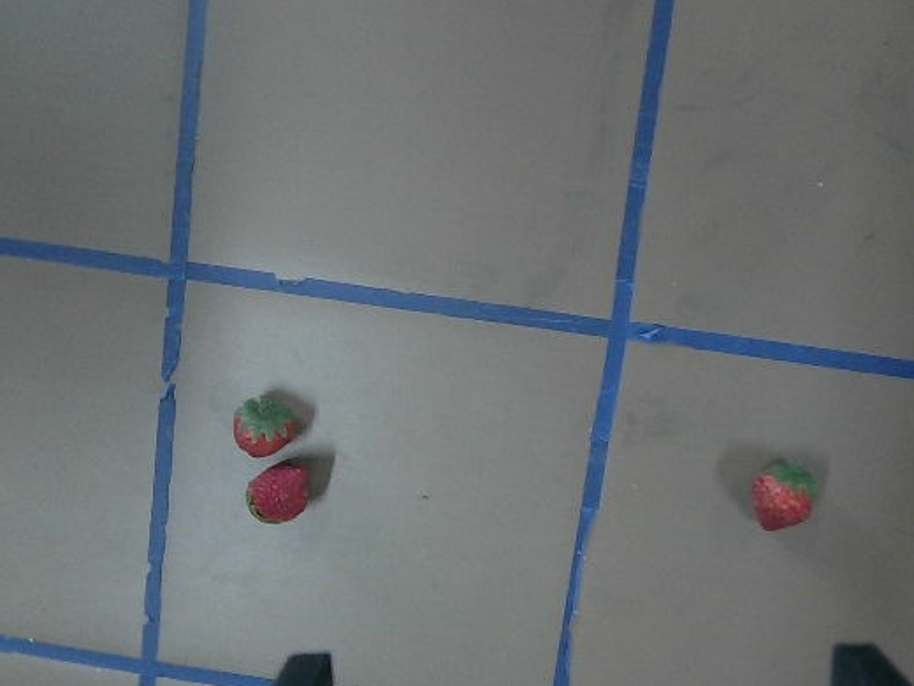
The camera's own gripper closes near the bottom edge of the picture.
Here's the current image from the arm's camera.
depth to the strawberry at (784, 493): 16.6 in
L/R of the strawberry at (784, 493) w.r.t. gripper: right
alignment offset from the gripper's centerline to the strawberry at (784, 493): 4.9 in right, then 1.2 in down
